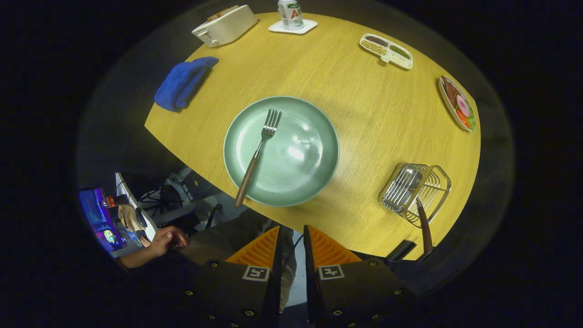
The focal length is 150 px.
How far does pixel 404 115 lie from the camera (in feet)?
0.766

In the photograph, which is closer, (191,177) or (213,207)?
(191,177)

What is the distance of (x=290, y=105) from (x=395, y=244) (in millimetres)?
419

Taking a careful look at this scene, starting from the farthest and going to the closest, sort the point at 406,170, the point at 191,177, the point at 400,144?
the point at 191,177 → the point at 400,144 → the point at 406,170

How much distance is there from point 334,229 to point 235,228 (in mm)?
329

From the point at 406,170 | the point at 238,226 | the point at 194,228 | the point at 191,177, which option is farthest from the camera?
the point at 194,228

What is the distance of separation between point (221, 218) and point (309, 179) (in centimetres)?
119.4

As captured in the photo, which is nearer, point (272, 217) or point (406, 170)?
point (406, 170)

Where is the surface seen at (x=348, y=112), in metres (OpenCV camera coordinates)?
(0.103, -0.126, 0.253)

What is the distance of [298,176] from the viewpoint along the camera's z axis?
0.264 metres

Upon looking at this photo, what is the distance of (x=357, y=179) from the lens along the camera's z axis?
0.848ft

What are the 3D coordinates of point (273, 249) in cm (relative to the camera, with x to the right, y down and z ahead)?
(-1.6, 7.0, 9.9)

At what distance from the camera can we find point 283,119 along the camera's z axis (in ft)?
0.855

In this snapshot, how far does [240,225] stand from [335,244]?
45.8 cm

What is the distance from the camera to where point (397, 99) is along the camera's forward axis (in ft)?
0.764

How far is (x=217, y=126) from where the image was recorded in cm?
28.6

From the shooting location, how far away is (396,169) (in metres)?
0.237

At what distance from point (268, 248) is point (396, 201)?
23.6cm

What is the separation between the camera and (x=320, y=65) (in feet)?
0.823

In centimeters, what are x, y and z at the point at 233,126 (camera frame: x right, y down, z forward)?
(-11.3, -9.2, 24.7)

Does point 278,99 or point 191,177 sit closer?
point 278,99

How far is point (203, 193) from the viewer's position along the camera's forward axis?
73.3 cm

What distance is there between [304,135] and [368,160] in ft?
0.422
